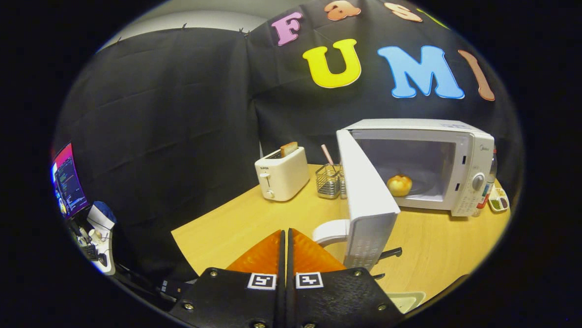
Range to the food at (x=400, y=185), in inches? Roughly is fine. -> About 13 in.
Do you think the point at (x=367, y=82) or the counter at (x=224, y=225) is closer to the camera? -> The counter at (x=224, y=225).
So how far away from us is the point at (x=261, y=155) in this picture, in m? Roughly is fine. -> About 1.14 m.
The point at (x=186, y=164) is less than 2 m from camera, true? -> Yes.
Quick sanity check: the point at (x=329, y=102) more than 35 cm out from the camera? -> Yes.
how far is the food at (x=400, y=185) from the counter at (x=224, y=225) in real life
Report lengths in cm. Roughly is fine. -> About 54 cm.
